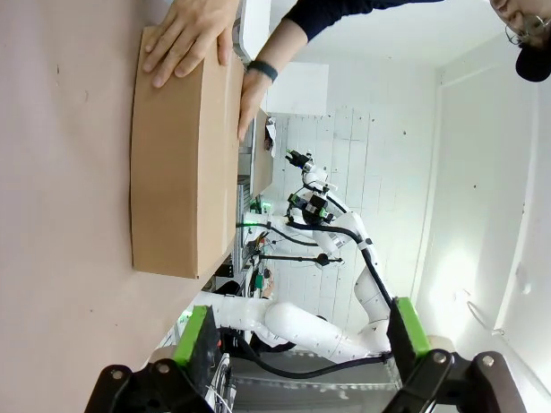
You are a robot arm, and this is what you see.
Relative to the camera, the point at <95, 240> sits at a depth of 13.4 in.
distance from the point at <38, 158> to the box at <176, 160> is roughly 7.5 in
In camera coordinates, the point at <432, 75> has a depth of 114.2 in.
